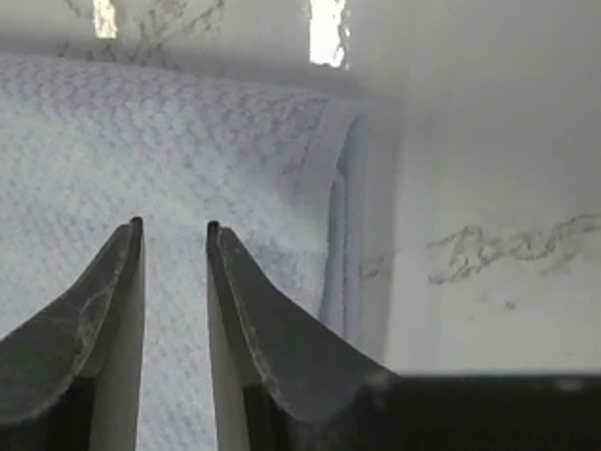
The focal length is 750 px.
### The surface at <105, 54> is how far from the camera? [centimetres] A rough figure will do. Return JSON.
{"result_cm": 19}

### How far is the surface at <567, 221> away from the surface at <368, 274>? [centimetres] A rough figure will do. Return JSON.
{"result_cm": 5}

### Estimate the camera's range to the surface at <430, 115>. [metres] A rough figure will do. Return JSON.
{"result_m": 0.16}

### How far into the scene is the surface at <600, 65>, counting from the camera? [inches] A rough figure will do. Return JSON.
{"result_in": 6}

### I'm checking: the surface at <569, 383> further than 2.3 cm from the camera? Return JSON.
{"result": true}

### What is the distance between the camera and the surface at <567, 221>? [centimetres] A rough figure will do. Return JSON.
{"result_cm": 16}

